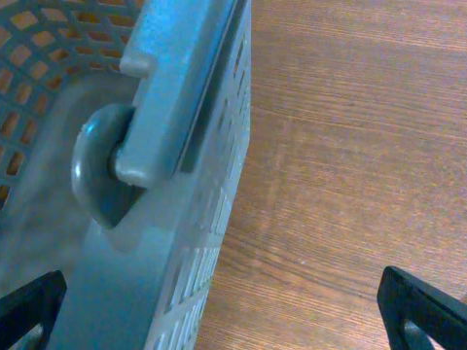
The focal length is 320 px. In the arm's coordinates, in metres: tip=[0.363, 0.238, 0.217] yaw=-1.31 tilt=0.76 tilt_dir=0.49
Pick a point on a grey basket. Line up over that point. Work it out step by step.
Grey basket: at (42, 68)
Where the gripper would land: (272, 273)
Offset right in the image ≈ -0.241 m
Offset up in the image ≈ 0.212 m
Image right, in the arm's axes = (cos(yaw), sin(yaw)) = (cos(-1.31), sin(-1.31)) = (0.258, -0.966)
Image up, in the arm's axes = (-sin(yaw), cos(yaw)) = (0.966, 0.258)
Move = offset right × image right + offset up × image up = -0.241 × (0.258, -0.966) + 0.212 × (0.966, 0.258) = (0.143, 0.288) m
Target = tip + move = (0.363, 0.238) + (0.143, 0.288) = (0.506, 0.526) m
Length of the move = √(0.143² + 0.288²) = 0.322 m
Lined up to begin with (within 0.02 m)? 0.322 ≥ 0.02, so no
